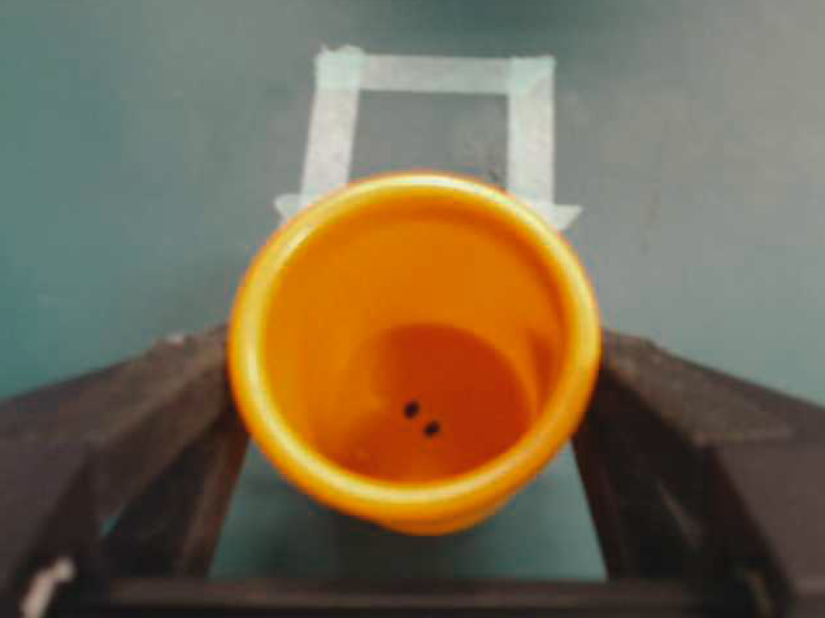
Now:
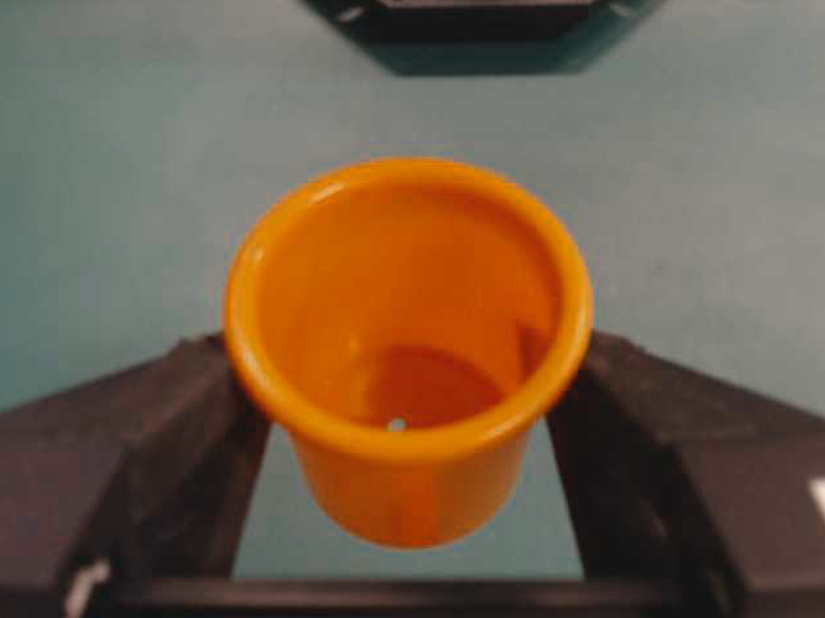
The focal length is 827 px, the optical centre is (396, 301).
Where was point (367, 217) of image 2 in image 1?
moved
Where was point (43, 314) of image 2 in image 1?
out of view
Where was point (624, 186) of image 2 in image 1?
out of view
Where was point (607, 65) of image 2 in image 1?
out of view
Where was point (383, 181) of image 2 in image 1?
moved
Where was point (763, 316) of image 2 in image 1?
out of view
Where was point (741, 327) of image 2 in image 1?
out of view
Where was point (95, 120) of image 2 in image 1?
out of view
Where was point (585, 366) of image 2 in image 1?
on the gripper
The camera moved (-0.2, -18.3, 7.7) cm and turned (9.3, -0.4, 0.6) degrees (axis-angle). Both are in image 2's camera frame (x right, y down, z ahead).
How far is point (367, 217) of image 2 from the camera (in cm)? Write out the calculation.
Match in image 1: it moved, so can't triangulate
Estimated depth ~ 14.1 cm
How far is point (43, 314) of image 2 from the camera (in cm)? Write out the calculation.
Match in image 1: out of view, so can't triangulate
Estimated depth ~ 27.5 cm
